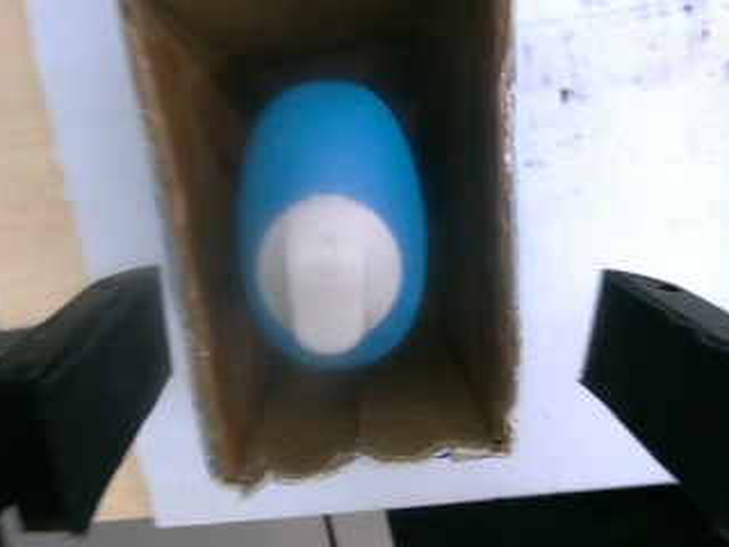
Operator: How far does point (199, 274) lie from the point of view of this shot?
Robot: 15.0 centimeters
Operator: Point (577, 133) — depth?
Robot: 29.1 centimeters
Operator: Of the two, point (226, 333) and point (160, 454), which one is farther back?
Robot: point (160, 454)
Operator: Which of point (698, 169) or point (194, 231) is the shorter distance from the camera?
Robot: point (194, 231)
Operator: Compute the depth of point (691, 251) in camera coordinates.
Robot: 30.9 centimeters
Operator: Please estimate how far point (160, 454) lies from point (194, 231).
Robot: 23.9 centimeters
